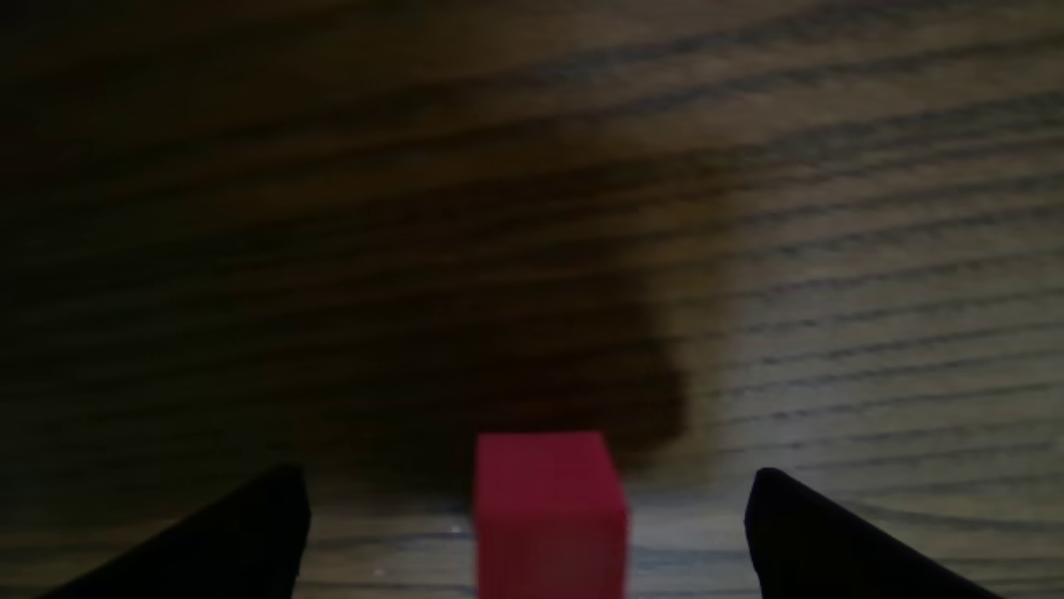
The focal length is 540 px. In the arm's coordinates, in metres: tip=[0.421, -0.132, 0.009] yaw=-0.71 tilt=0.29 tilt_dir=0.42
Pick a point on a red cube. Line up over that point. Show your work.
Red cube: at (552, 516)
Spot straight below the gripper: (521, 500)
Gap right in the picture ≈ 0.004 m
Gap up in the picture ≈ 0.010 m, ignoring height (the point only appears below the landing spot because of the viewpoint)
Picture right, in the arm's axes = (cos(yaw), sin(yaw)) = (cos(-0.71), sin(-0.71)) = (0.758, -0.652)
Picture up, in the arm's axes = (-sin(yaw), cos(yaw)) = (0.652, 0.758)
Move = gap right × picture right + gap up × picture up = 0.004 × (0.758, -0.652) + 0.010 × (0.652, 0.758) = (0.010, 0.005) m
New position = tip + move = (0.421, -0.132) + (0.010, 0.005) = (0.431, -0.127) m
Distance to move = √(0.010² + 0.005²) = 0.011 m
Already lined up (within 0.02 m)? 0.011 < 0.02, so yes
